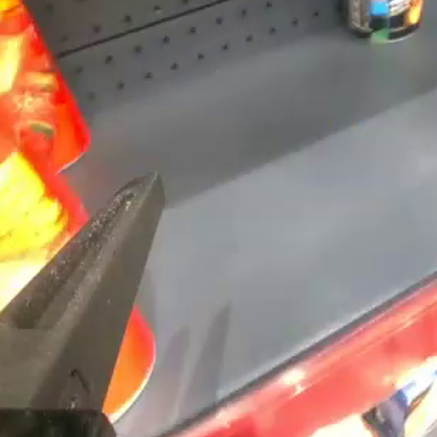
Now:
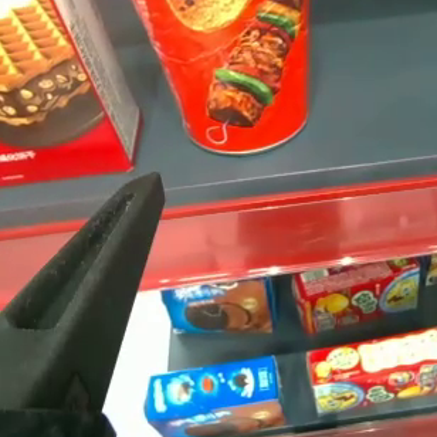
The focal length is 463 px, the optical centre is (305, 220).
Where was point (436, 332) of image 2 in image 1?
[354, 419]
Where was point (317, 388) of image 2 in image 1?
out of view
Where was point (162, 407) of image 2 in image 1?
out of view
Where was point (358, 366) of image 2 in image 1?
out of view
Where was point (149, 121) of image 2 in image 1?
out of view
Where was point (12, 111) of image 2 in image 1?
out of view
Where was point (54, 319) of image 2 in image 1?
on the gripper
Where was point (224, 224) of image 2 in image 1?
out of view
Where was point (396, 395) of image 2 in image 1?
out of view
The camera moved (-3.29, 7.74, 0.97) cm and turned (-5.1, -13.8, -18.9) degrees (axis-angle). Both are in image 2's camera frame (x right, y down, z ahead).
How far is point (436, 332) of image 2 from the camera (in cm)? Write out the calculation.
Match in image 1: (354, 419)
Lens distortion: small
With the camera's turn undone = (354, 419) rotated by (5.1, 13.8, 18.9) degrees = (403, 402)
Parallax in y = 402 - 332 = 70 px
Pixels from centre = 402 - 220 = 182 px
Depth = (focal length * move down - pixels from centre * move ahead) / parallax = (463 * 7.74 - 182 * 0.97) / 70 = (3583.62 - 176.54) / 70 = 3407.08 / 70 = 48.7 cm
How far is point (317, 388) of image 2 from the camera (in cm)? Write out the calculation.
Match in image 1: out of view, so can't triangulate
Depth: about 46.4 cm
